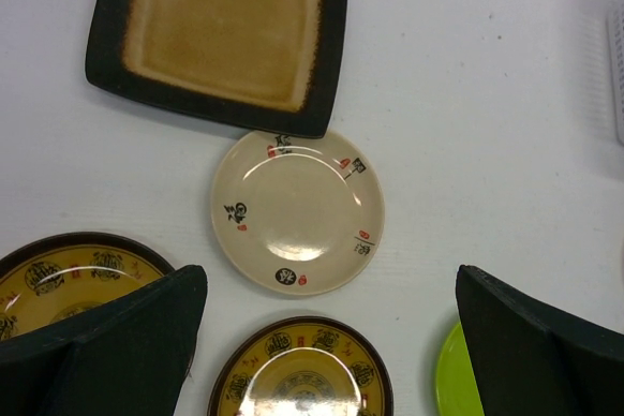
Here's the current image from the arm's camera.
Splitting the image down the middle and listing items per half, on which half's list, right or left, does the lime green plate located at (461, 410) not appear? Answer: left
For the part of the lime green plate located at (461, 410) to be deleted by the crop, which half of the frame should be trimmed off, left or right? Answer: right
